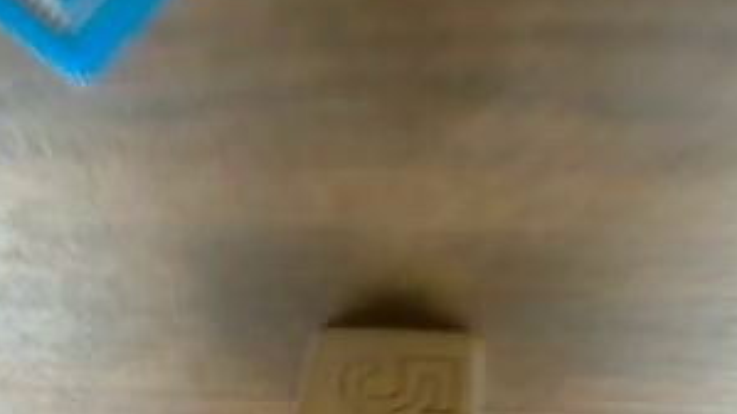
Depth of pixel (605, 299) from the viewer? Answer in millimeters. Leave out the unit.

125

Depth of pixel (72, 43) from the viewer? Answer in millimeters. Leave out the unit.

78

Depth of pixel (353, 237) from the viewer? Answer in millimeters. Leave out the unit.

125

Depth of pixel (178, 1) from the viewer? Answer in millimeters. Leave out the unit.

107

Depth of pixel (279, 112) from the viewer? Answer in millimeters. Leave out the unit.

114

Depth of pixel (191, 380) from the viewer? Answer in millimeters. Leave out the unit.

151

